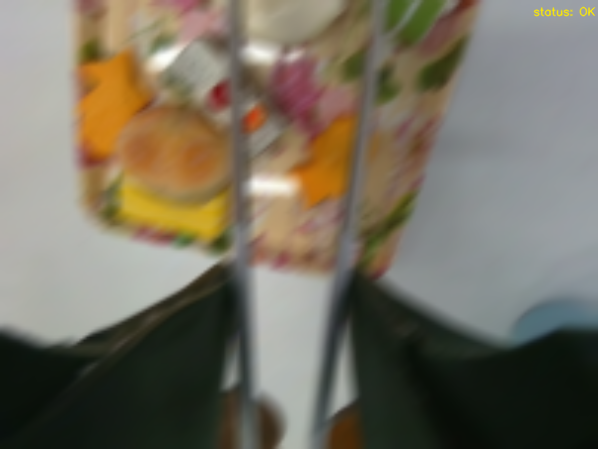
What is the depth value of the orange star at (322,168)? Around 0.221m.
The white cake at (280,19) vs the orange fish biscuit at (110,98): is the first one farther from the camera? Nope.
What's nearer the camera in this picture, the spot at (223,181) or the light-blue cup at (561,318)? The spot at (223,181).
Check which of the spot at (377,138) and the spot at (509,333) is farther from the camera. The spot at (509,333).
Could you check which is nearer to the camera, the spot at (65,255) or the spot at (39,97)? The spot at (39,97).
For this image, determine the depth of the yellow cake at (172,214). Around 0.226m.
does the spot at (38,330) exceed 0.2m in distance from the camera Yep.
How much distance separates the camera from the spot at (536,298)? Around 0.262m.
